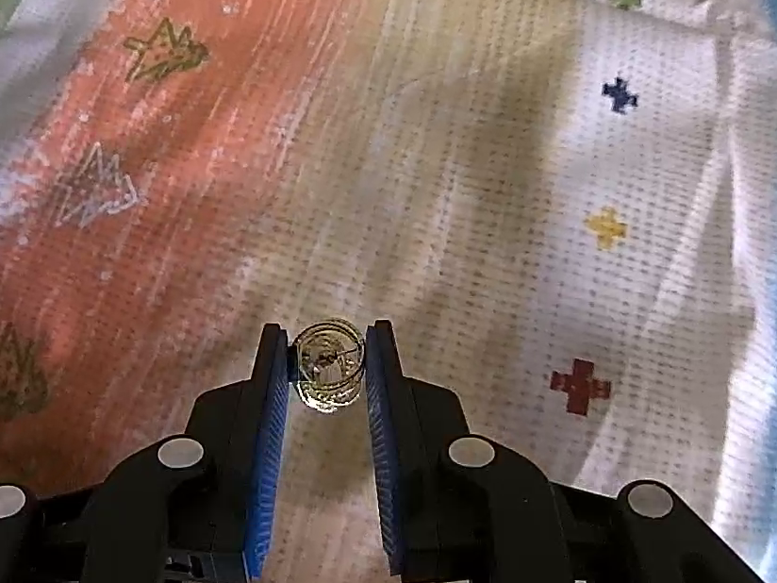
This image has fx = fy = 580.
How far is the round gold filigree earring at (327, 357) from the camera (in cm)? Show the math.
True span ≈ 2.1 cm
Endpoints: (327, 320), (327, 413)
Span in the image = 413 − 320 = 93 px
Distance = focal length × true span / span in the image = 580 × 2.1 / 93 = 13.1 cm
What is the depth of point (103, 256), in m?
0.206
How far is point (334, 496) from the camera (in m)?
0.159
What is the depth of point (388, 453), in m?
0.084
